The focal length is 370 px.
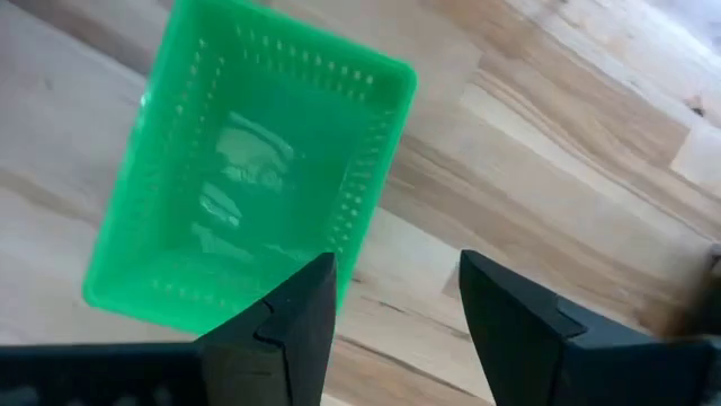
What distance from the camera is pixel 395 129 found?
0.18m

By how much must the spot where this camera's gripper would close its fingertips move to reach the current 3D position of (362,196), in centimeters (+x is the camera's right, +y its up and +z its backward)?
(-1.3, 2.3, -8.5)

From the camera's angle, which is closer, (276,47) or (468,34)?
(276,47)

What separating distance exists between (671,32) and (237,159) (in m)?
0.33

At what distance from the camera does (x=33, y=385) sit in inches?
1.37

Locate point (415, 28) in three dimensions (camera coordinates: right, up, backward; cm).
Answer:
(3.2, 11.8, -24.4)

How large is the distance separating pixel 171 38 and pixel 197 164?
0.08 meters

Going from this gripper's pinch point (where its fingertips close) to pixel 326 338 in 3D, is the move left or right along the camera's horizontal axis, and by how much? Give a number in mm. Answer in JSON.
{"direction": "left", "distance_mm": 20}

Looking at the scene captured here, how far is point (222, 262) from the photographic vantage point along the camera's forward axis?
0.23 meters

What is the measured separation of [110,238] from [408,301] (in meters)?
0.18

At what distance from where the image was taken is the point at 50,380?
3.5 cm

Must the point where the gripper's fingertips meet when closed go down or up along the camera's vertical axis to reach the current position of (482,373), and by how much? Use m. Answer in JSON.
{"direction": "down", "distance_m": 0.108}

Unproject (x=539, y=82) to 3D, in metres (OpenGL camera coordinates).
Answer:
(0.123, 0.087, -0.259)

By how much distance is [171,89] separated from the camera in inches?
6.75

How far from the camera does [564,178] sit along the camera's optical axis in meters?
0.27

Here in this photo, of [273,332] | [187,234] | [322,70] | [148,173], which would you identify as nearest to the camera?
[273,332]

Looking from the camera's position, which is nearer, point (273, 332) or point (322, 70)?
point (273, 332)

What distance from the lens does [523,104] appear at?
0.26 metres

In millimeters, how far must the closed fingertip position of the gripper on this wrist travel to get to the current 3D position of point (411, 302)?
159

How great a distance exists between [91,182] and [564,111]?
12.66 inches

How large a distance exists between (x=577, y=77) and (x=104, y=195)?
0.33 meters

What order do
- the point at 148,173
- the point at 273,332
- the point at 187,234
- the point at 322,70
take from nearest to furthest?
the point at 273,332 < the point at 148,173 < the point at 322,70 < the point at 187,234

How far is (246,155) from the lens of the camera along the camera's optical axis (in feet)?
0.76

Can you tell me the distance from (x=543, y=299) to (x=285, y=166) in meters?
0.19

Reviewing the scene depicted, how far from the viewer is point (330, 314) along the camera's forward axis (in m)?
0.09

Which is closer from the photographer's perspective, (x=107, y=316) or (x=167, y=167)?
(x=167, y=167)

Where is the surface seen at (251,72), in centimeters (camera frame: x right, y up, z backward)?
(-7.1, 8.2, -22.5)
